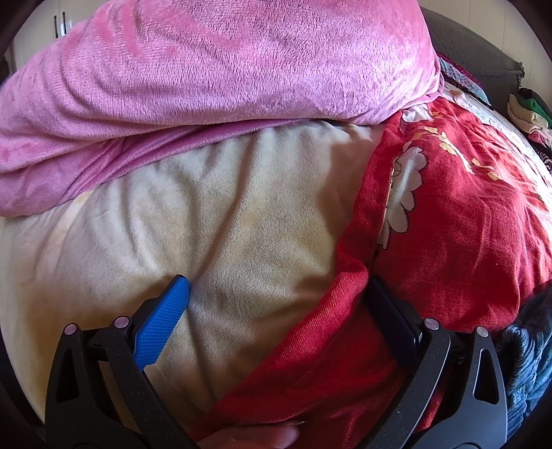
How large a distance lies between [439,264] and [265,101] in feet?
0.452

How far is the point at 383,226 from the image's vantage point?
0.102 m

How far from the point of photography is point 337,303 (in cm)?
7.9

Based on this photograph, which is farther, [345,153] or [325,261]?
[345,153]

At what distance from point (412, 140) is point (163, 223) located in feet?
0.581

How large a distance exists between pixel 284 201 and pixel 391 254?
6.8 cm

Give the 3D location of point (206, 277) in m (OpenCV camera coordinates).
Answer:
(-0.035, 0.029, 0.103)

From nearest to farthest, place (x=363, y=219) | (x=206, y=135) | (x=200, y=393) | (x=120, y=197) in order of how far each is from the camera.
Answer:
(x=200, y=393)
(x=363, y=219)
(x=120, y=197)
(x=206, y=135)

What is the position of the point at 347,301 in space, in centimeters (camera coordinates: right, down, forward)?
(3.0, 3.3, 8.0)

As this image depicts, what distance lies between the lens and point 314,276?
97 millimetres

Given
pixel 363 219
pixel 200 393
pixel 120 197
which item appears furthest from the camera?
pixel 120 197

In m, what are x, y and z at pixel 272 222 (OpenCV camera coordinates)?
(-0.002, 0.001, 0.116)

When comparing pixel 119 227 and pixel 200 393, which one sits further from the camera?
pixel 119 227

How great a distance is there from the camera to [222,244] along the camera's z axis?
0.115 m

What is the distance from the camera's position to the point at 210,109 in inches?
4.53

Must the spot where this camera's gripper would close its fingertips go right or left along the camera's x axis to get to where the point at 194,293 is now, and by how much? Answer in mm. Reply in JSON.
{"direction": "left", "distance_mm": 41}

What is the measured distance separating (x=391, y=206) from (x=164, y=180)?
0.510 feet

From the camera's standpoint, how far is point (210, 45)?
81mm

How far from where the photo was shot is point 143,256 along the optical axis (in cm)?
10.4

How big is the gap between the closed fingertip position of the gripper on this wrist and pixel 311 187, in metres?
0.061

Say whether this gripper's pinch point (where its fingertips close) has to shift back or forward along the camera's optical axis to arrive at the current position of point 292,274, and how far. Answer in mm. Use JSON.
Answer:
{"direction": "back", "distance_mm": 33}

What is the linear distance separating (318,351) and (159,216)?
0.393 feet

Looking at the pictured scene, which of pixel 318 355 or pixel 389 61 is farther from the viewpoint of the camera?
pixel 389 61

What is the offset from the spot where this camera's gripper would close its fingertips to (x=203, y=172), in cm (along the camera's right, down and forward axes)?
(-5.4, -7.1, 2.0)

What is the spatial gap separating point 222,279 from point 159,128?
0.114 meters

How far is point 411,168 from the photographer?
0.104 metres

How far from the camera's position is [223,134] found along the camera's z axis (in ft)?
0.557
